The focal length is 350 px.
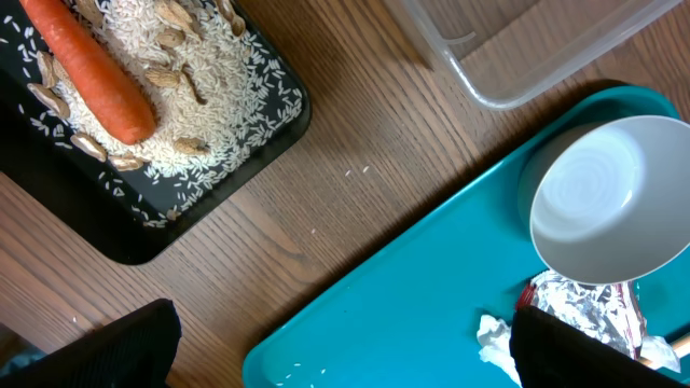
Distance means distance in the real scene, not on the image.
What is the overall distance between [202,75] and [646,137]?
0.301m

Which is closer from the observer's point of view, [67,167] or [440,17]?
[440,17]

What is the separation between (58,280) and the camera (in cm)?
29.9

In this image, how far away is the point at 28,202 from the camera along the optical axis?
27.3cm

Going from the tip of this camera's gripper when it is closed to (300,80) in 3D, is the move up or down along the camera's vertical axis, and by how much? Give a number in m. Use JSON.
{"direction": "up", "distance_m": 0.112}

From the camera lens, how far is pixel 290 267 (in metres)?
0.297

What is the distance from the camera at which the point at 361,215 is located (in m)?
0.281

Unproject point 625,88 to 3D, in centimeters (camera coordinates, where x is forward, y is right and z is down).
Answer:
(23.6, 19.0, -7.2)

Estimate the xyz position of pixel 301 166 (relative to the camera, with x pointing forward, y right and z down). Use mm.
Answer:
(266, -34, -21)

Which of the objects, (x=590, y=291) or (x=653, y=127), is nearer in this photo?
(x=653, y=127)

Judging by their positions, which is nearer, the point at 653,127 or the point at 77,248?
the point at 653,127

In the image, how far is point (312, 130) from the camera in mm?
257

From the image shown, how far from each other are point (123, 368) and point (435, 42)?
0.148 m

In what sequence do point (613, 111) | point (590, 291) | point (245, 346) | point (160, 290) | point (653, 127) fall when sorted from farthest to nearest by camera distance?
point (245, 346), point (160, 290), point (590, 291), point (613, 111), point (653, 127)

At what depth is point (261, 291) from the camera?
306 mm

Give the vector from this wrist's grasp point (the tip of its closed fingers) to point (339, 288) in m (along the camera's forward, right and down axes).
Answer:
(0.198, -0.005, 0.045)

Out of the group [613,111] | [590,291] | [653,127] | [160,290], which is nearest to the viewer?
[653,127]

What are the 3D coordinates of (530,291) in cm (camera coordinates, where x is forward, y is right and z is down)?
(29.7, 15.7, 8.3)

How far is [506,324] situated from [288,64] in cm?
28.1

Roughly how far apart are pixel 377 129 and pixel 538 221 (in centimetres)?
14.5

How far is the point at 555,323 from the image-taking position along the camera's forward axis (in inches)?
3.12

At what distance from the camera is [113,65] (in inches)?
8.67

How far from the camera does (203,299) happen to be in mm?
308

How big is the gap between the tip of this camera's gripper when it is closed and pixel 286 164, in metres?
0.185

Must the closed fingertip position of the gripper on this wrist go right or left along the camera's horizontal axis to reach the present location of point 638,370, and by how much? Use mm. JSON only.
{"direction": "right", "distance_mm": 52}

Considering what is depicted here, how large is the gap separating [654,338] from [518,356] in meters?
0.286

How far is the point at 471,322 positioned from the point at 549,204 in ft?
0.412
